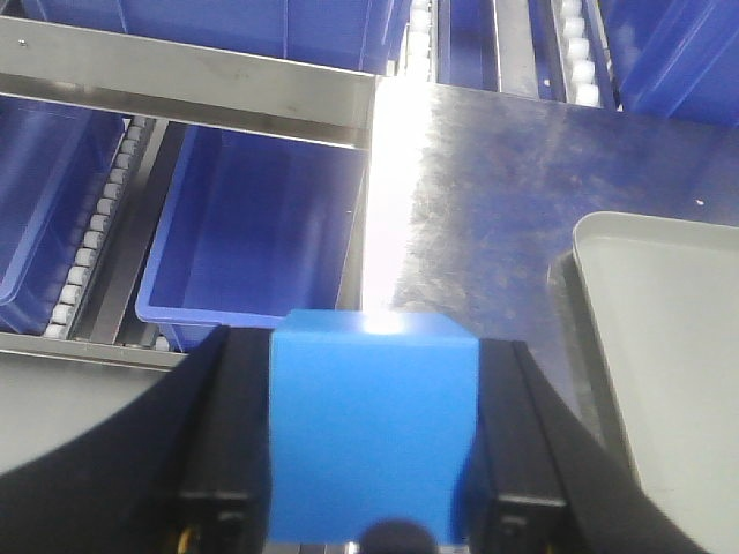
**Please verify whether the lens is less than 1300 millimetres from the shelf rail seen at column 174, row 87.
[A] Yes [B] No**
A

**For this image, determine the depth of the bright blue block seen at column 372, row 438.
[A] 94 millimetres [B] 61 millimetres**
A

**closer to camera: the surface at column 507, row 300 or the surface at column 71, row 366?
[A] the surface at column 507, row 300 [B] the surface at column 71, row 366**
A

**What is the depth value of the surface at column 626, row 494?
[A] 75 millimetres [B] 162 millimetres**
A

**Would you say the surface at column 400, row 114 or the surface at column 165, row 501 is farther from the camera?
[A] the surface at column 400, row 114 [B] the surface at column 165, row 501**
A

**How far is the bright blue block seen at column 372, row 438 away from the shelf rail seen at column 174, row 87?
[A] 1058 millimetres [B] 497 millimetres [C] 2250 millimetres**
B

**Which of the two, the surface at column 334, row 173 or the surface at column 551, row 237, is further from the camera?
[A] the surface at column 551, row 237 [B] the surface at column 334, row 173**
B

